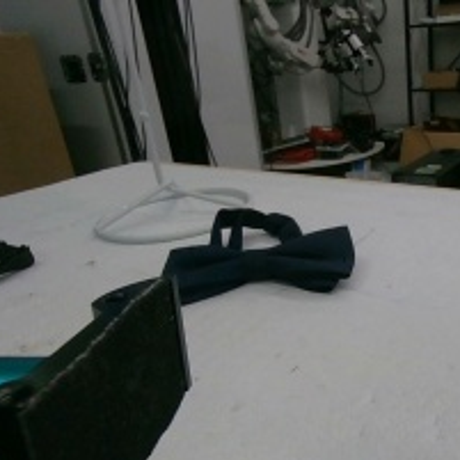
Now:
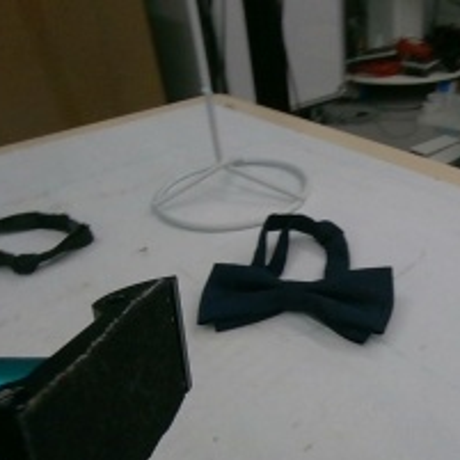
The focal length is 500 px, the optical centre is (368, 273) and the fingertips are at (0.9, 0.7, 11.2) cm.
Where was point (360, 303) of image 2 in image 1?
[323, 257]
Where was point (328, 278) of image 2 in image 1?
[287, 244]
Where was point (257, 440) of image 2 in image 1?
[241, 372]
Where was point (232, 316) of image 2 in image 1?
[195, 287]
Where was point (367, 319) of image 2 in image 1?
[332, 267]
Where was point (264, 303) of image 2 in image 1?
[227, 272]
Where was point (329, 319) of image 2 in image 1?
[294, 278]
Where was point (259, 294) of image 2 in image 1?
[221, 264]
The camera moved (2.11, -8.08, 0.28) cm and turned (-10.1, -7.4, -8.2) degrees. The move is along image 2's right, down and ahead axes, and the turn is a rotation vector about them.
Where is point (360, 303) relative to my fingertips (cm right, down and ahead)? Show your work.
Same point in image 1: (323, 257)
Lens distortion: small
With the camera's turn undone = (323, 257) rotated by (10.1, 7.4, 8.2) degrees = (397, 166)
Disparity in y = 166 - 303 = -137 px
Pixels from centre = 166 - 273 = -107 px
Depth = (focal length * move down - pixels from centre * move ahead) / disparity = (500 * (-8.08) - (-107) * 0.28) / (-137) = (-4040 - (-29.96)) / (-137) = -4010.04 / (-137) = 29.3 cm
Right of the camera = (x - centre x) * depth / focal length = (360 - 368) * 29.3 / 500 = -0.5 cm
Down from the camera = (y - centre y) * depth / focal length = (303 - 273) * 29.3 / 500 = 1.8 cm
From the fingertips = (right, down, depth) - fingertips = (-0.5, 1.8, 29.3) - (0.9, 0.7, 11.2) = (-1.4, 1.1, 18.1) cm
If I closed now, would that point be between the fingertips? no
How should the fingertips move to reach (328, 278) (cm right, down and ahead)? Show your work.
Same point in image 1: (287, 244)
Lens distortion: small
With the camera's turn undone = (287, 244) rotated by (10.1, 7.4, 8.2) degrees = (362, 148)
Disparity in y = 148 - 278 = -130 px
Pixels from centre = 148 - 273 = -125 px
Depth = (focal length * move down - pixels from centre * move ahead) / disparity = (500 * (-8.08) - (-125) * 0.28) / (-130) = (-4040 - (-35)) / (-130) = -4005 / (-130) = 30.8 cm
Right of the camera = (x - centre x) * depth / focal length = (328 - 368) * 30.8 / 500 = -2.5 cm
Down from the camera = (y - centre y) * depth / focal length = (278 - 273) * 30.8 / 500 = 0.3 cm
From the fingertips = (right, down, depth) - fingertips = (-2.5, 0.3, 30.8) - (0.9, 0.7, 11.2) = (-3.4, -0.4, 19.6) cm
If I closed now, would that point be between the fingertips? no
